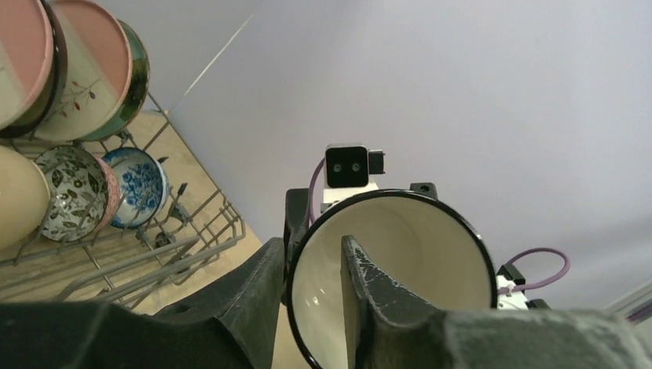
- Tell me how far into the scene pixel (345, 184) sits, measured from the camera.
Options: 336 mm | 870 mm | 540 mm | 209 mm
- 336 mm
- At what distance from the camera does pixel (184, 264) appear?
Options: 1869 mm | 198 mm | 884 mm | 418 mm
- 418 mm
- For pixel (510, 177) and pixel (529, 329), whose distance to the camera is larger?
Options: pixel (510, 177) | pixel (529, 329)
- pixel (510, 177)
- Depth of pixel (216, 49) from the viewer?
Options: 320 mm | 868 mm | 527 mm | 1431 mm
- 868 mm
